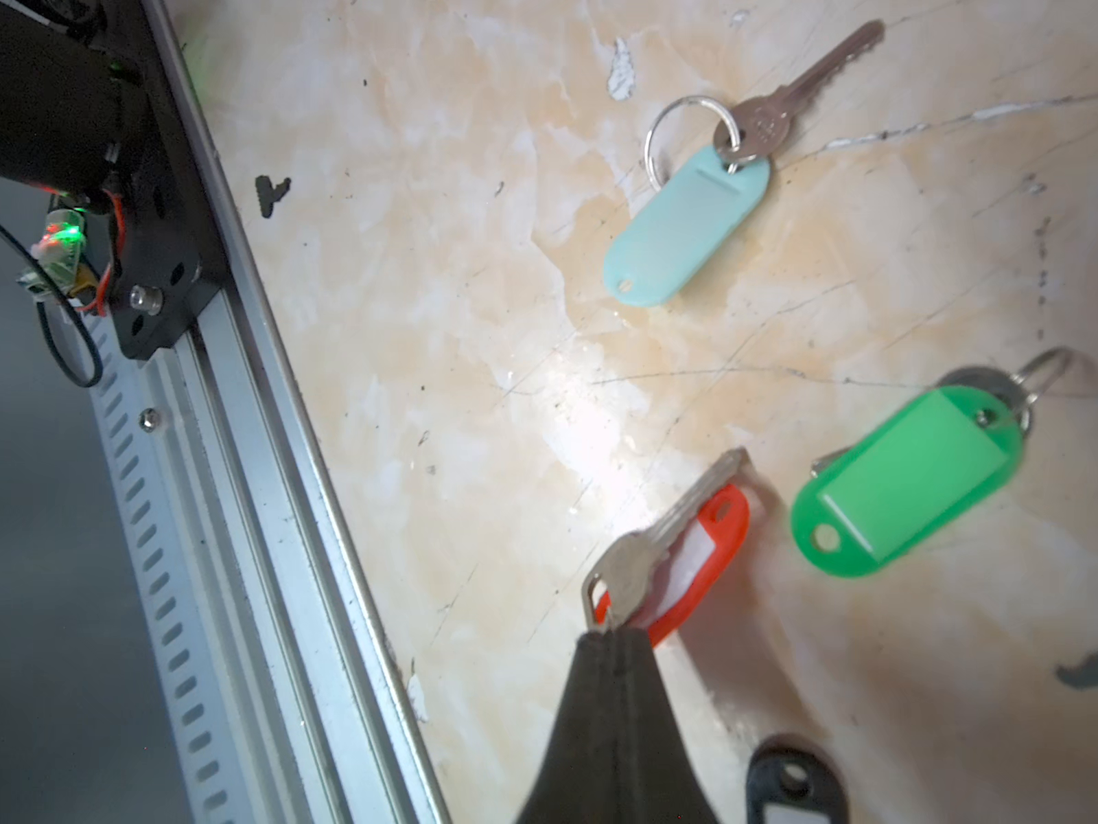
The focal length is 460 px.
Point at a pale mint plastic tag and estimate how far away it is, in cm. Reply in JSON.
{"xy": [687, 227], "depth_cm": 11.4}
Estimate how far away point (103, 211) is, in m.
0.21
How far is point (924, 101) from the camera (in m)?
0.10
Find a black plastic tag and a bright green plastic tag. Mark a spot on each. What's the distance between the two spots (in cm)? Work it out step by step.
Black plastic tag: at (793, 784), depth ≈ 10.4 cm
Bright green plastic tag: at (903, 485), depth ≈ 9.7 cm
Gap across the image ≈ 6.7 cm
Depth gap = 10.4 − 9.7 = 0.7 cm
Total distance = √(gap across the image² + depth gap²) = √(6.7² + 0.7²) = 6.7 cm
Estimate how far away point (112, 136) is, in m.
0.20
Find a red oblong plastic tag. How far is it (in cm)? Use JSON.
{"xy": [698, 553], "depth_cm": 10.7}
